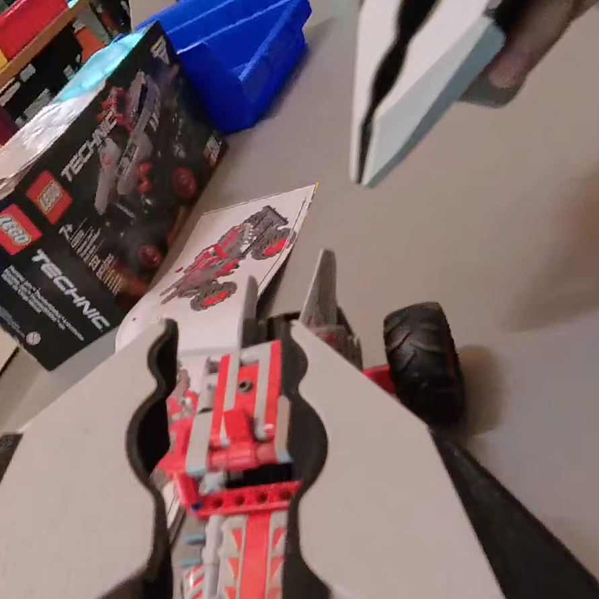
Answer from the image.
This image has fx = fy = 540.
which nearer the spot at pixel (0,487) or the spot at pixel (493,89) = spot at pixel (0,487)
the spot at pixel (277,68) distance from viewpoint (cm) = 67.4
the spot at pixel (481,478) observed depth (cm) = 8.8
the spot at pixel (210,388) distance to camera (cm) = 18.5
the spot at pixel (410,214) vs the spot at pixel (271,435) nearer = spot at pixel (271,435)
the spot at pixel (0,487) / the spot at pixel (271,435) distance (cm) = 9.6
